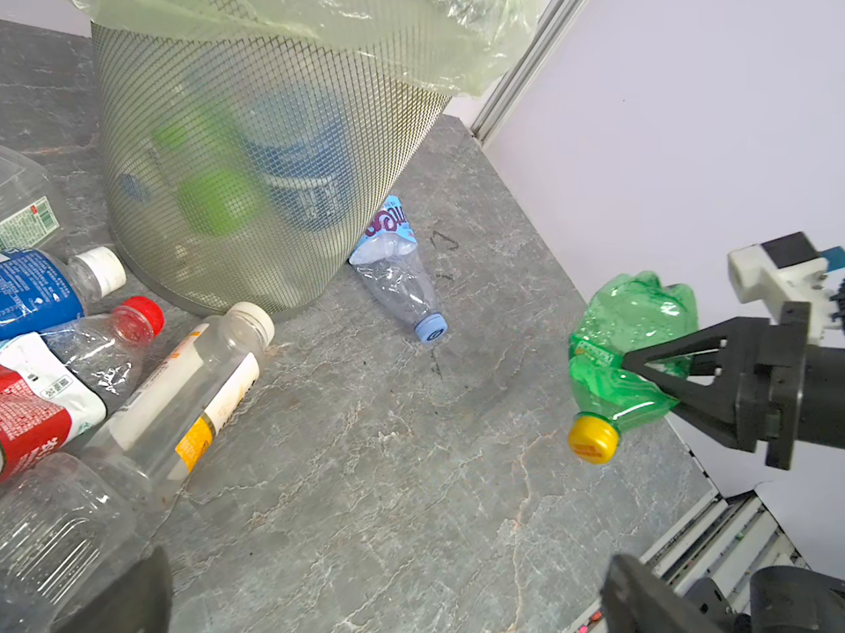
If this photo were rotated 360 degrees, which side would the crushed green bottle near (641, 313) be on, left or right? Right.
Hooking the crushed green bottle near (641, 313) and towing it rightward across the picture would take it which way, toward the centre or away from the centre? Away from the centre.
